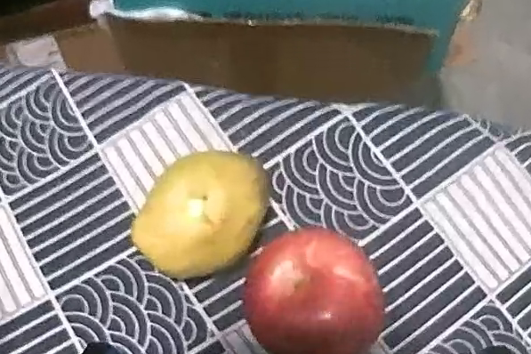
Looking through the camera, how would the red apple at (314, 305) have to move, left/right, up/down and forward/back, to end up at the yellow fruit at (200, 217)?
0.056 metres to the left, then 0.041 metres up, then 0.019 metres forward.

if the fingers only open to 0.03 metres, is the yellow fruit at (200, 217) too wide for them? True or false?
True.

